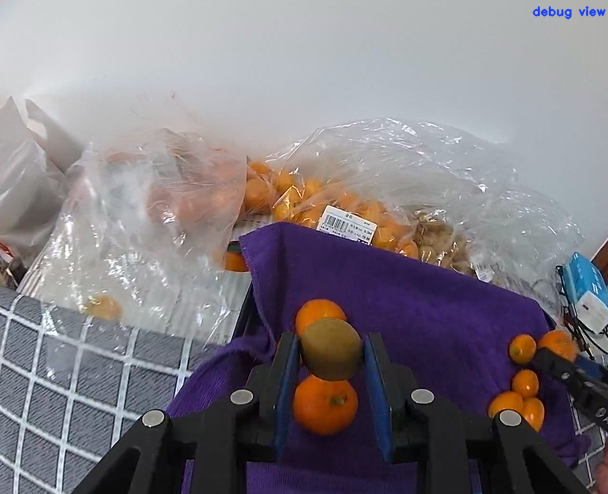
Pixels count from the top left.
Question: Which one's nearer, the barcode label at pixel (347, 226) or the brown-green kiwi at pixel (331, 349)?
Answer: the brown-green kiwi

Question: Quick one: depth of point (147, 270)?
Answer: approx. 211mm

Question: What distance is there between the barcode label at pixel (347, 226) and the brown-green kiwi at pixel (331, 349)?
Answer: approx. 203mm

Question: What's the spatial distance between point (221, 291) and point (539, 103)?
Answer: approx. 453mm

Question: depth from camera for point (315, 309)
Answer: approx. 212mm

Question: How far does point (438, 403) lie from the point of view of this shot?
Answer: approx. 65mm

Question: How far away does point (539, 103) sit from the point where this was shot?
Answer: approx. 274mm

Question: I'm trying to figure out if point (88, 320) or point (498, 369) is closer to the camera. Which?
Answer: point (88, 320)

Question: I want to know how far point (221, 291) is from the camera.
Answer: approx. 202mm

